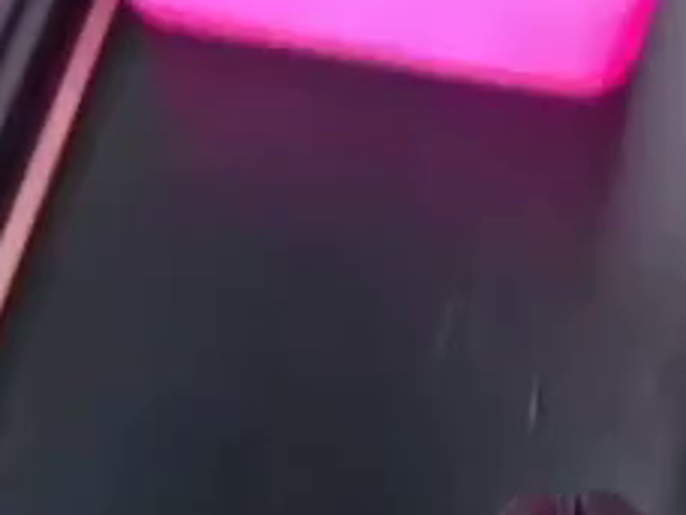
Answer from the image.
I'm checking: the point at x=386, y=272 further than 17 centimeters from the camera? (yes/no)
Yes.

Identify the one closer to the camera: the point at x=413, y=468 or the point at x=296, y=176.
point at x=413, y=468

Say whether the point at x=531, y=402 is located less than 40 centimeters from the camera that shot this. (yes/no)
Yes.

